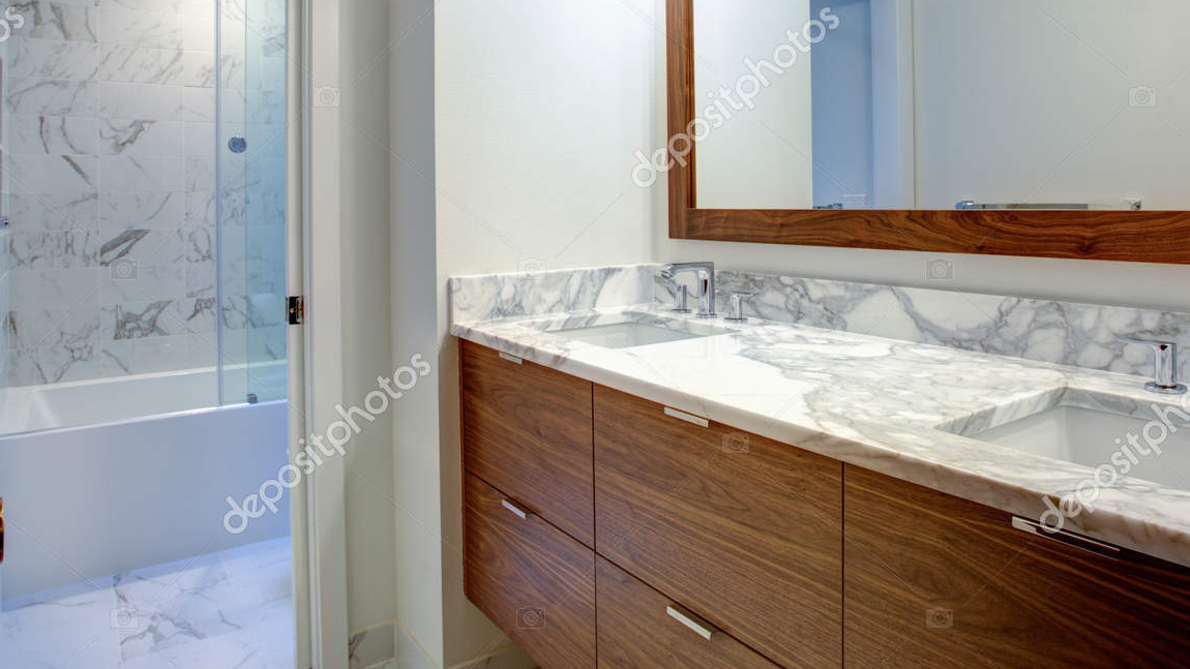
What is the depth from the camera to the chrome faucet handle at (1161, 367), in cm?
118.0
